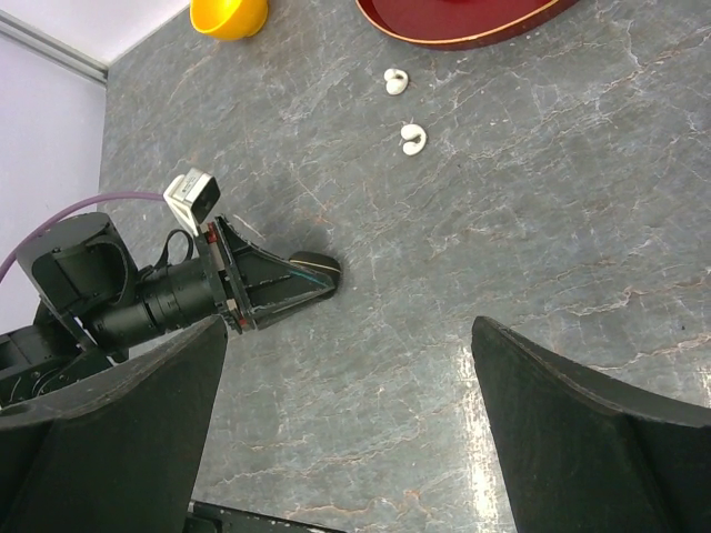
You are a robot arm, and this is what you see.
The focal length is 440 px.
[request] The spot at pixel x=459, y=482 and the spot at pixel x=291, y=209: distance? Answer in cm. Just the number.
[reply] 31.2
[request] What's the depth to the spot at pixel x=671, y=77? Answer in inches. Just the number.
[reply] 11.8
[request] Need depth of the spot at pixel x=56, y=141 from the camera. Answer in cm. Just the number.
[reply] 77.0
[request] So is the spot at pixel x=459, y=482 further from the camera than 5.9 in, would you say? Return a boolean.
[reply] true
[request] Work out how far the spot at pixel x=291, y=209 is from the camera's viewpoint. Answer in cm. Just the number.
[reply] 48.1
